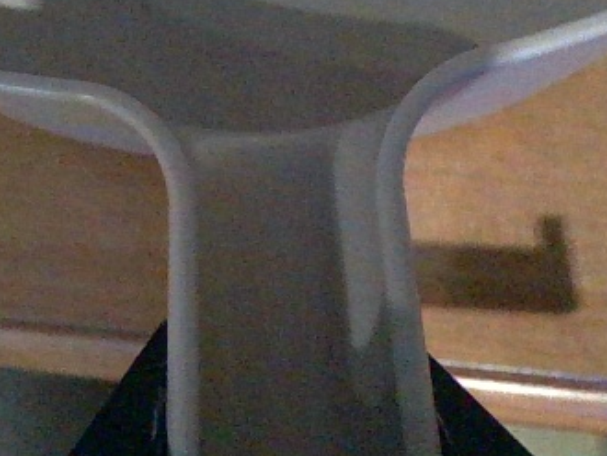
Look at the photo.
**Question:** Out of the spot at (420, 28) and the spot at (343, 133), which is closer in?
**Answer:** It's the spot at (343, 133).

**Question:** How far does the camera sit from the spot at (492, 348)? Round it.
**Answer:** Roughly 0.17 m.

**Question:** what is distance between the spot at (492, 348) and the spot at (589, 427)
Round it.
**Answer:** Just about 0.03 m.

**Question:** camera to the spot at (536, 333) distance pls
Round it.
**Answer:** Somewhere near 0.17 m.

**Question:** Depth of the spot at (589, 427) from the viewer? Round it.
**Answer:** About 0.17 m.

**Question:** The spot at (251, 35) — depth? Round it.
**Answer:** 0.16 m from the camera.

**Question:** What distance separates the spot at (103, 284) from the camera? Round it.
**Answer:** Roughly 0.17 m from the viewpoint.

